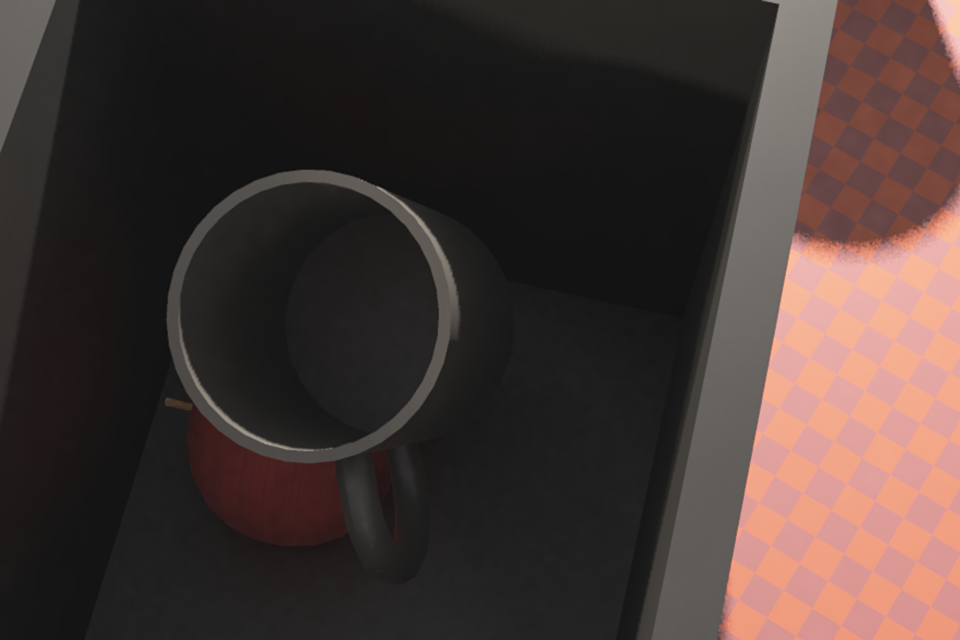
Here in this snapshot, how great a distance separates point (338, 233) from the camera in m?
0.55

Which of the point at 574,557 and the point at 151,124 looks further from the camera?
the point at 574,557

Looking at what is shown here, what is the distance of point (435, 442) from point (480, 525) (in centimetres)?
3.3

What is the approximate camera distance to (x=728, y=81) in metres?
0.49

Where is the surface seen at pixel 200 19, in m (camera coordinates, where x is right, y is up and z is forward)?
(-0.080, 0.086, 0.523)

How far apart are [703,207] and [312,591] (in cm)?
18.5

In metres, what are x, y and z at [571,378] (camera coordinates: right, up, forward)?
(0.032, -0.021, 0.640)

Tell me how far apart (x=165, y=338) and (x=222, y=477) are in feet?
0.26

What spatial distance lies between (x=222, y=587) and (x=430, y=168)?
159 millimetres

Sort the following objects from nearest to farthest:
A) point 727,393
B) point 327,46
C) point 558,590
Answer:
point 727,393
point 327,46
point 558,590

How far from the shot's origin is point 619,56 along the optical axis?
48.7 cm

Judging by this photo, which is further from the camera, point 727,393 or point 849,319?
point 849,319

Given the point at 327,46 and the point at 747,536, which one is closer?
the point at 327,46

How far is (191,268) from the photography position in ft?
1.52

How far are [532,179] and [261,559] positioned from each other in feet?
0.53

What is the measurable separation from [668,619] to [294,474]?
19.4 cm

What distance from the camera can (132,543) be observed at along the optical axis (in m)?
0.62

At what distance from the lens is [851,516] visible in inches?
24.64

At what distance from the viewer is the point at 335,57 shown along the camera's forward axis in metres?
0.53

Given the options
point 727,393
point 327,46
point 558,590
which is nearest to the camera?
point 727,393

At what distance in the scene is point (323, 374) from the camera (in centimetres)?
55.4

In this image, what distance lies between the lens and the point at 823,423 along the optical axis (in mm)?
638

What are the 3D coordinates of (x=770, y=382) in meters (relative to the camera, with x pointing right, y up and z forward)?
(0.103, -0.022, 0.643)
